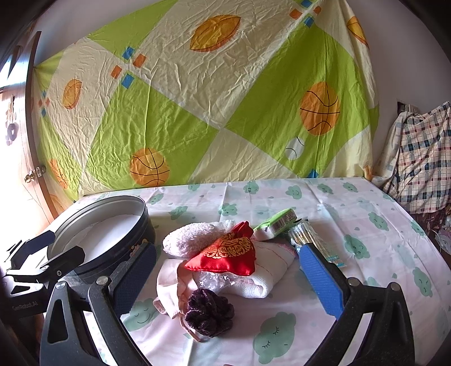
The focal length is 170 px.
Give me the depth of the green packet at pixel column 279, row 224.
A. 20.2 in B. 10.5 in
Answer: B.
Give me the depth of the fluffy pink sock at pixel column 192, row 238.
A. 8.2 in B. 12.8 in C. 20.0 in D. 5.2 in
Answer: A.
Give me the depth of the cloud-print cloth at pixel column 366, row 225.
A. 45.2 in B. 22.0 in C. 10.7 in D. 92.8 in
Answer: C.
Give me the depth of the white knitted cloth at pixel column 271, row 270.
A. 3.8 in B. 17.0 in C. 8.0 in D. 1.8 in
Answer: C.
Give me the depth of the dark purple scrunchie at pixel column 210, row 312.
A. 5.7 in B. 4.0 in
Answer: A.
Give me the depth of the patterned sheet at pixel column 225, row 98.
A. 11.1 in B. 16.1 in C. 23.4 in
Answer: B.
